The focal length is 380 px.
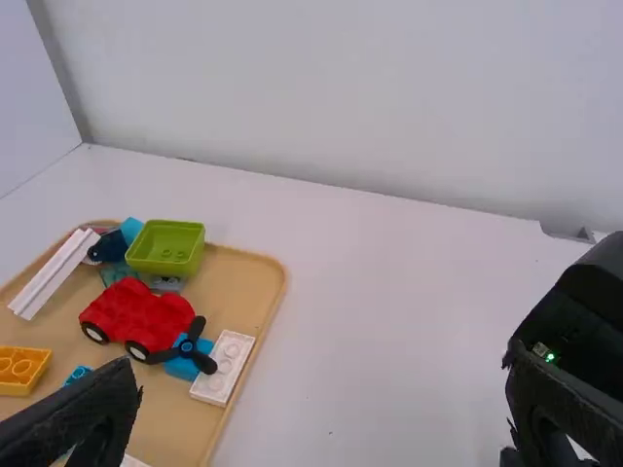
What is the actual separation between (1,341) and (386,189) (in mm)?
489

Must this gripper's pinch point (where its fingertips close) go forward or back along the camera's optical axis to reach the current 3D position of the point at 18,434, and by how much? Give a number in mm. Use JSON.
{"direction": "back", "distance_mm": 35}

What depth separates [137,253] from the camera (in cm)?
38.3

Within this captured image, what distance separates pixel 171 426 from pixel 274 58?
1.428 feet

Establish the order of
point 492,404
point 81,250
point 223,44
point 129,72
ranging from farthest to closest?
point 129,72 > point 223,44 > point 81,250 > point 492,404

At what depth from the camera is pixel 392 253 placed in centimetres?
46.5

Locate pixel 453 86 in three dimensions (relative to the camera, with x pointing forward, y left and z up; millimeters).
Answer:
(467, -165, 187)

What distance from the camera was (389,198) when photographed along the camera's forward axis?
55.2cm

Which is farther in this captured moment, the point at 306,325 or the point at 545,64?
the point at 545,64

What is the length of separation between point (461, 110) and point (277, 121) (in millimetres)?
252

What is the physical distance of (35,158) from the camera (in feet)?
1.783

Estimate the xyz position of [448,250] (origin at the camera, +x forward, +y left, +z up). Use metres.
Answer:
(0.474, -0.160, -0.016)

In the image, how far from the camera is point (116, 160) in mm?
592

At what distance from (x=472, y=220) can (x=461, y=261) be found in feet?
0.294

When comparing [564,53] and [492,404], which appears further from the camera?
[564,53]

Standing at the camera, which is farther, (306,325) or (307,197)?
(307,197)

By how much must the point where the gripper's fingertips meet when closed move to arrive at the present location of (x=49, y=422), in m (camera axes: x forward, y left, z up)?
(-0.029, 0.047, 0.002)

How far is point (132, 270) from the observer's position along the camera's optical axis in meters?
0.387

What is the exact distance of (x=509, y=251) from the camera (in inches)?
18.84

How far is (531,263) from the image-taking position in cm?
46.5

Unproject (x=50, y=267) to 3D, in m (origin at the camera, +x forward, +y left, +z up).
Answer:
(0.373, 0.268, -0.030)

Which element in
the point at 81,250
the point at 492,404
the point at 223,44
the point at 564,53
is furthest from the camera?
the point at 223,44

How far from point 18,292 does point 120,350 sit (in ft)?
0.469

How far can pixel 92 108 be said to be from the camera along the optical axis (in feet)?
2.002

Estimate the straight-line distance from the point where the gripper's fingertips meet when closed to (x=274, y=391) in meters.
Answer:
0.254

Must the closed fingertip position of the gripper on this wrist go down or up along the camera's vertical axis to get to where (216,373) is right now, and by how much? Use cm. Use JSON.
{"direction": "down", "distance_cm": 8.0}

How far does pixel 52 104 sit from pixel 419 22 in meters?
0.527
